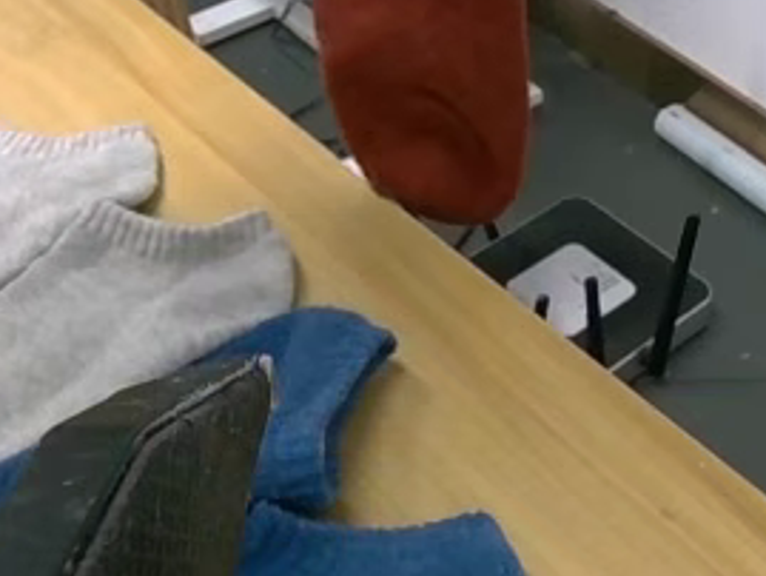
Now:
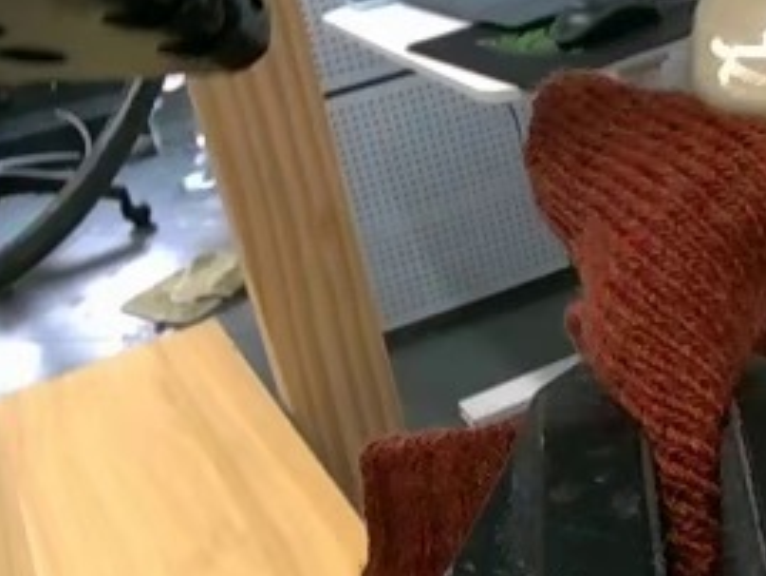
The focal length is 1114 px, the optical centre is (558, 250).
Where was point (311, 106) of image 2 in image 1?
out of view
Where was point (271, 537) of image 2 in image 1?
[90, 28]
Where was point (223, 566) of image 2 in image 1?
[56, 46]
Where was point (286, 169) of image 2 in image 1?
out of view
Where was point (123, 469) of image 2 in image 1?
out of view
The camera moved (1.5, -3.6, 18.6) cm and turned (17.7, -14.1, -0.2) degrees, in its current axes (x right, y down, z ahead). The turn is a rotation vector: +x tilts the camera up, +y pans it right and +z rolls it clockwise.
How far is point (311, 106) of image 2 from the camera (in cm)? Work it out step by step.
In image 1: out of view, so can't triangulate
Depth by eye ≈ 42.8 cm
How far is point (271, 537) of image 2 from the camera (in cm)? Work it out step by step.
In image 1: (90, 28)
Lens distortion: small
Corrected for the turn = (90, 28) rotated by (-17.7, 14.1, 0.2) degrees = (393, 379)
Parallax in y = 379 - 537 = -158 px
Pixels from centre = 379 - 250 = 129 px
Depth = (focal length * move down - pixels from centre * move ahead) / parallax = (1114 * (-3.6) - 129 * 18.6) / (-158) = (-4010.4 - 2399.4) / (-158) = -6409.8 / (-158) = 40.6 cm
